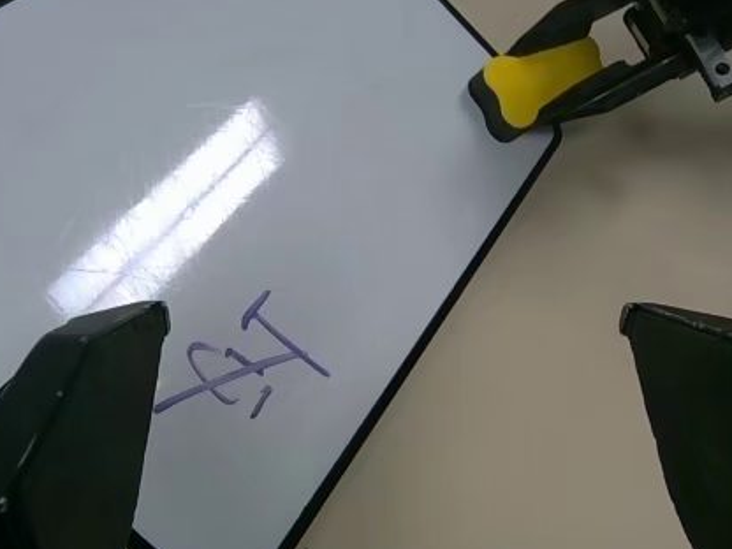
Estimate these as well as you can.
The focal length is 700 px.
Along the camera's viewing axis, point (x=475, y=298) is 12.3 inches out.
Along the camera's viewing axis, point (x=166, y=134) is 10.1 inches out.
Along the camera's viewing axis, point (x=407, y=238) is 11.8 inches out.
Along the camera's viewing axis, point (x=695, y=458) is 3.4 inches out.
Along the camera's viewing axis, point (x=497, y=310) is 12.1 inches out.
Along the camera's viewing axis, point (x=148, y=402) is 3.8 inches out.
